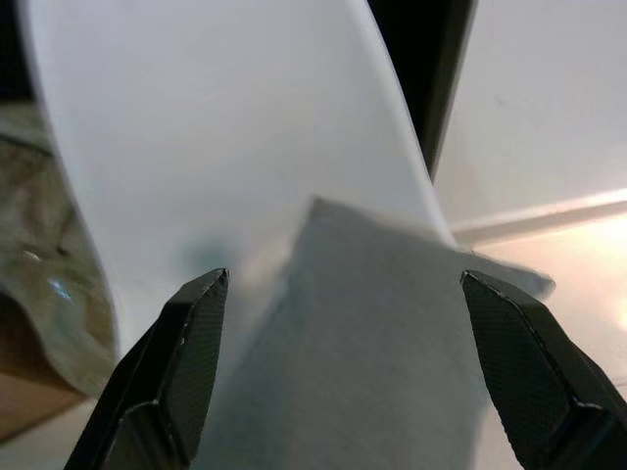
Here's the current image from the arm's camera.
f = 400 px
Estimate the camera's range to pixel (374, 411). (in centimetres) 30.9 centimetres
Nearer to camera: pixel (383, 280), or pixel (314, 406)? Pixel (314, 406)
What distance separates pixel (326, 455) from the camera (centimetres)? 29.8 centimetres
